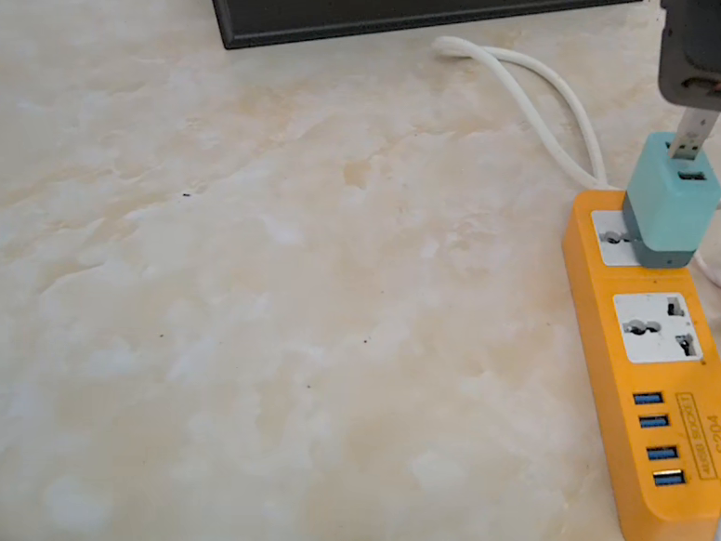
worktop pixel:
(149, 215)
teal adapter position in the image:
(667, 212)
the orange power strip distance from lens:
213 mm
